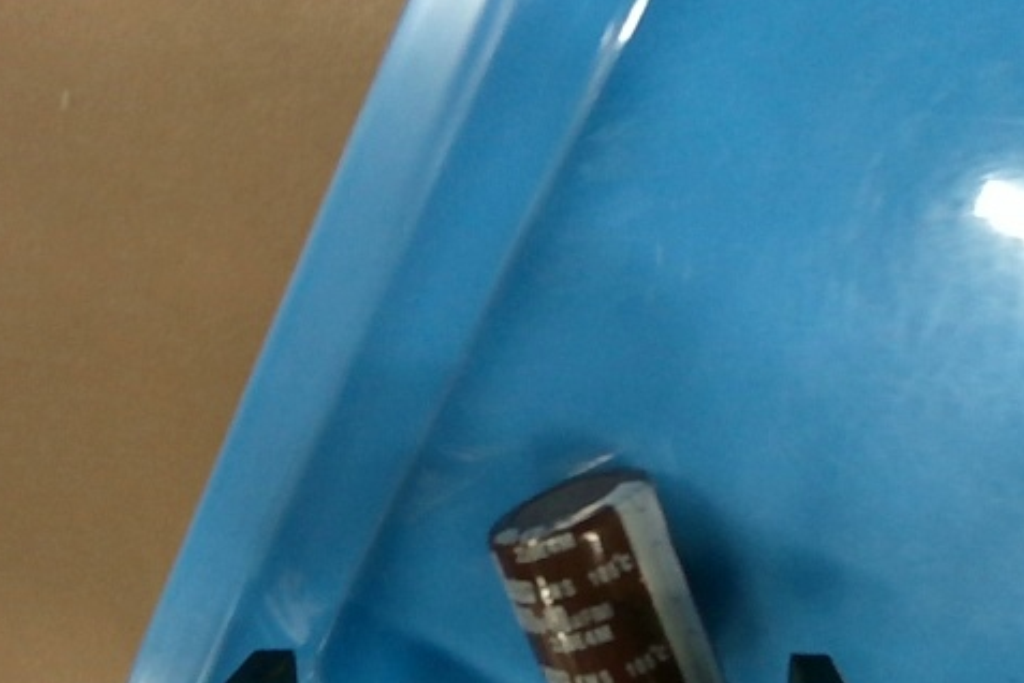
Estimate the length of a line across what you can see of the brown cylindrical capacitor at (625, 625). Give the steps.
Actual size ~ 2.7 cm
Opposite edges: (536, 659), (693, 600)
Apparent size = sqrt((693 - 536)**2 + (659 - 600)**2) = 168 px
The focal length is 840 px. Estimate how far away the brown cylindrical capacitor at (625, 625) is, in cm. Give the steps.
Distance from the camera = focal length * actual size / apparent size = 840 * 2.7 / 168 = 13.5 cm
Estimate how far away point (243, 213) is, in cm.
15.7
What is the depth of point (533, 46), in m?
0.123
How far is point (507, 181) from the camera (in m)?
0.139
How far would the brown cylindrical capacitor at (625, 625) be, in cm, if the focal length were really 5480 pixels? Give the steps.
Distance from the camera = focal length * actual size / apparent size = 5480 * 2.7 / 168 = 88.1 cm
